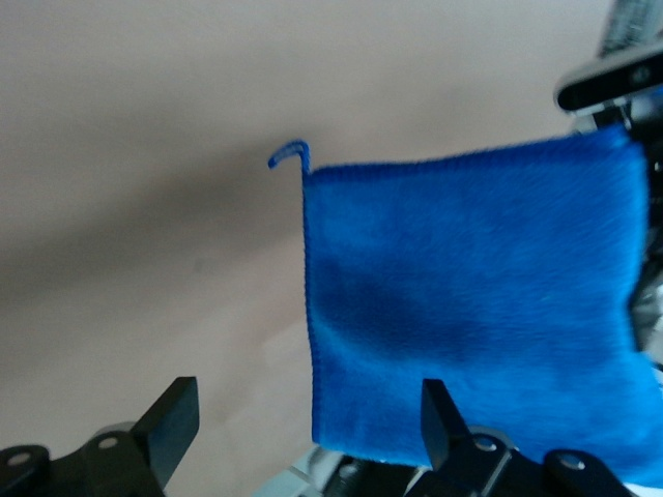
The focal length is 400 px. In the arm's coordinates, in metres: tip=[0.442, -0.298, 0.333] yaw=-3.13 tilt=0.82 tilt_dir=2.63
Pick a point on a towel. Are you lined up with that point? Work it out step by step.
Towel: pixel (478, 271)
Where the gripper would land if lowered straight down: (83, 207)
Error right in the image: about 0.066 m
Error up in the image: about 0.049 m (measured parallel to the ground, though from here the point appears below the landing spot)
Image right, in the arm's axes = (cos(yaw), sin(yaw)) = (cos(-3.13), sin(-3.13)) = (-1.000, -0.012)
Image up, in the arm's axes = (-sin(yaw), cos(yaw)) = (0.012, -1.000)
Move = error right * image right + error up * image up = 0.066 * (-1.000, -0.012) + 0.049 * (0.012, -1.000) = (-0.065, -0.050) m
New position = tip + move = (0.442, -0.298) + (-0.065, -0.050) = (0.377, -0.348) m
Length of the move = sqrt((-0.065)^2 + (-0.050)^2) = 0.082 m
Lined up (within 0.02 m)? 0.082 >= 0.02, so no
